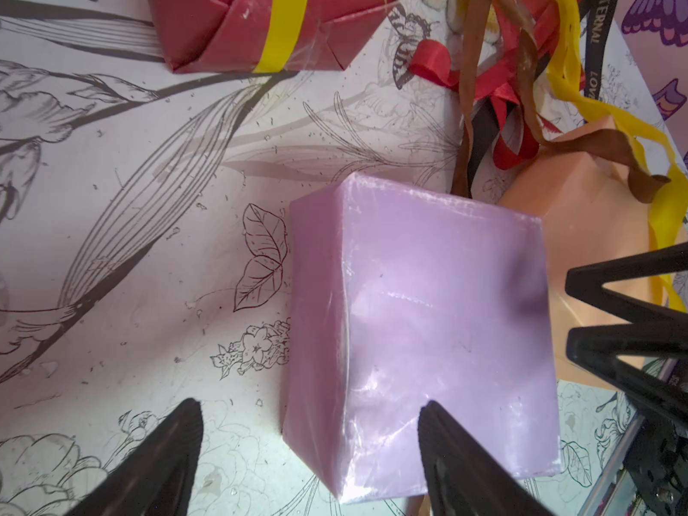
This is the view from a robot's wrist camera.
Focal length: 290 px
- What left-right and up-down translation of the end effector aligns it with the lilac box at (422, 319), leaving depth alone? Answer in a sentence.
- In its own frame, the gripper should go toward the lilac box at (422, 319) by 0.051 m right and 0.002 m up.
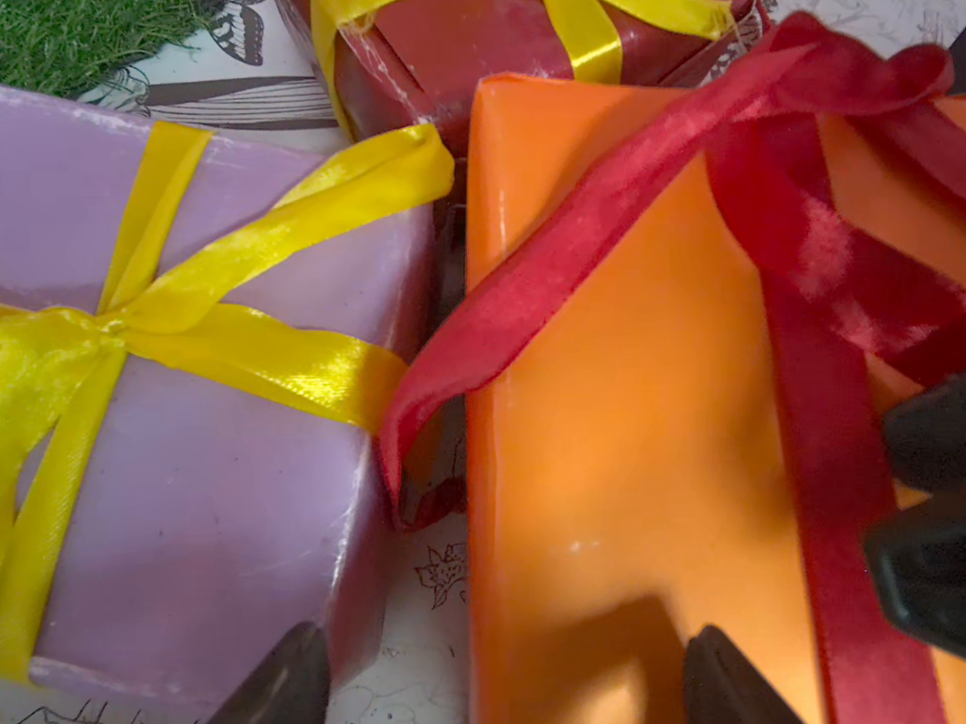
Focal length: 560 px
- What left-right and up-down translation of the end effector aligns it with the shiny yellow ribbon at (6, 373), leaving depth alone? Answer in a sentence.
- In its own frame, the gripper should go toward the shiny yellow ribbon at (6, 373) by 0.106 m left and 0.029 m up.
